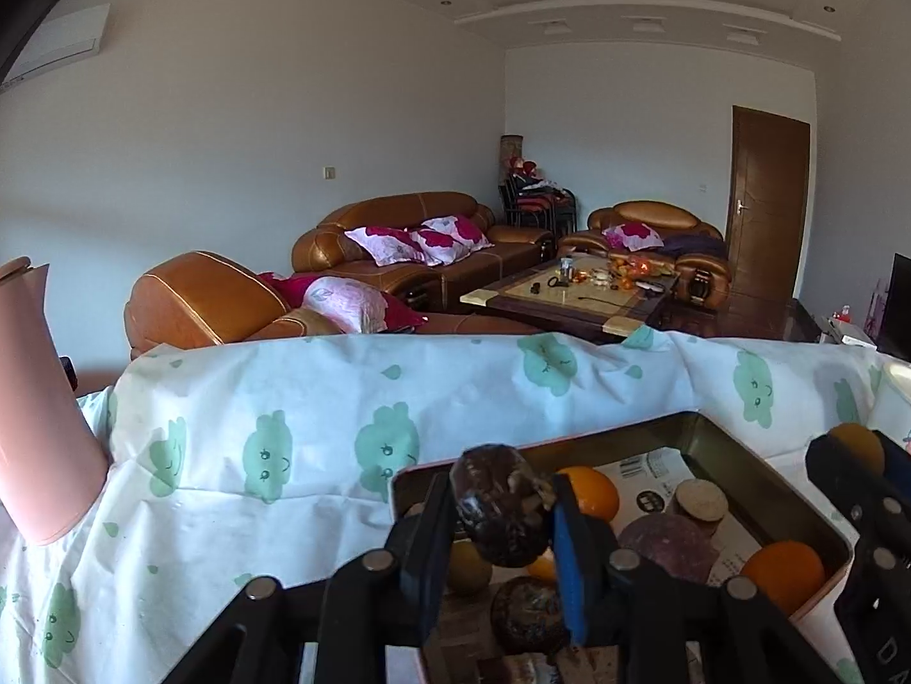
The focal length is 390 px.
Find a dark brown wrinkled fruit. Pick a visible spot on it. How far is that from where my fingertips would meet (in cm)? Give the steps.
Where the fingertips would meet: pixel (499, 489), depth ≈ 13.1 cm
Dark brown wrinkled fruit: pixel (503, 499), depth ≈ 9.8 cm
Forward = object depth - fingertip depth = 9.8 - 13.1 = -3.3 cm
Right of the fingertips ≈ 0.1 cm
Down from the fingertips ≈ -0.6 cm
Straight-line distance = √(forward² + right² + down²) = √((-3.3)² + 0.1² + (-0.6)²) = 3.4 cm
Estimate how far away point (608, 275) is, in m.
1.960
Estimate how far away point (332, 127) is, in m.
2.169
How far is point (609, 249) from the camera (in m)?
3.160
